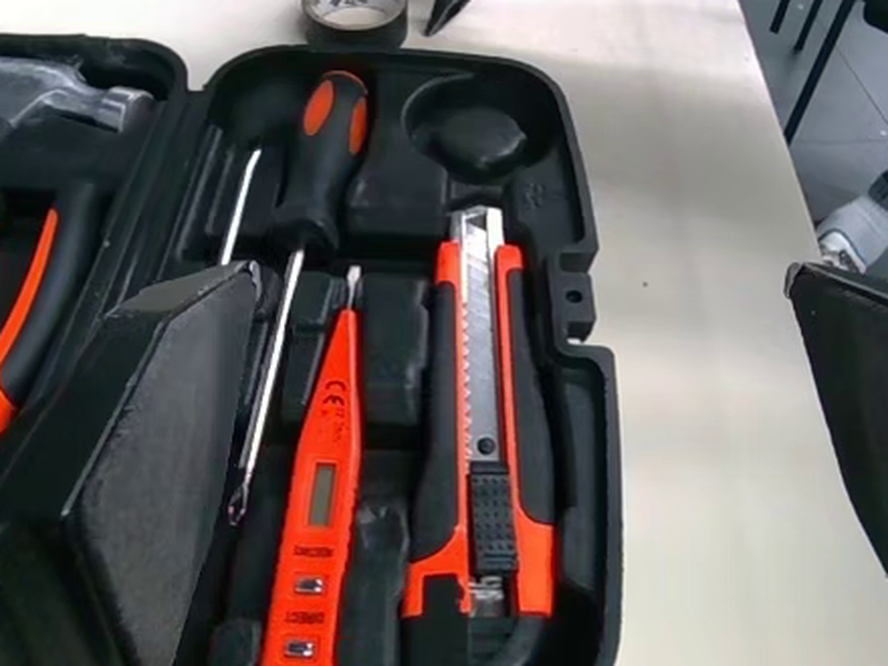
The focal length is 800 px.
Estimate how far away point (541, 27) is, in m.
0.381
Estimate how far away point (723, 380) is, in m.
0.258
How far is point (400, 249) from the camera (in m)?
0.272
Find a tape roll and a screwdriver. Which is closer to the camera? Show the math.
Tape roll: at (352, 7), depth ≈ 36.4 cm
Screwdriver: at (329, 142), depth ≈ 28.8 cm
Depths: 28.8 < 36.4
Closer: screwdriver
